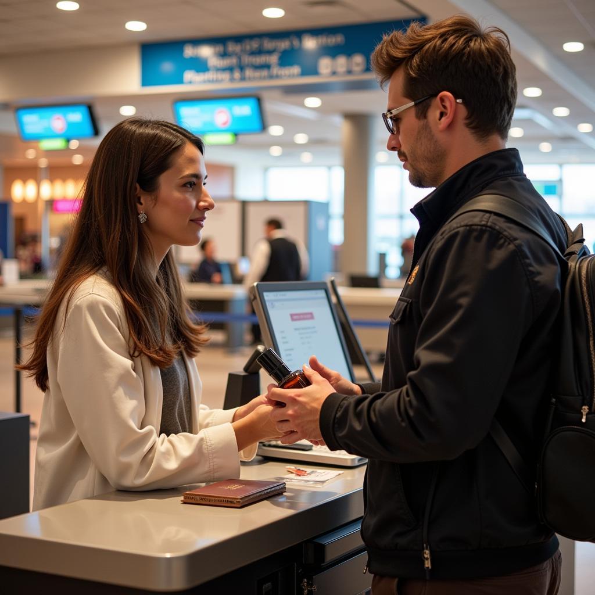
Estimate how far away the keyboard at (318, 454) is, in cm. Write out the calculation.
Edges: (258, 447), (366, 460)
Real size ≈ 28.8 cm
Size in pixels = sqrt((366 - 258)^2 + (460 - 447)^2) = 109 px
Focal length ≈ 830 px
Distance = focal length * real size / size in pixels = 830 * 28.8 / 109 = 219.3 cm
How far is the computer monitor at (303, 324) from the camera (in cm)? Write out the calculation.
Edges: (322, 281), (350, 381)
Real size ≈ 30.2 cm
Size in pixels = sqrt((350 - 322)^2 + (381 - 281)^2) = 104 px
Distance = focal length * real size / size in pixels = 830 * 30.2 / 104 = 241.0 cm
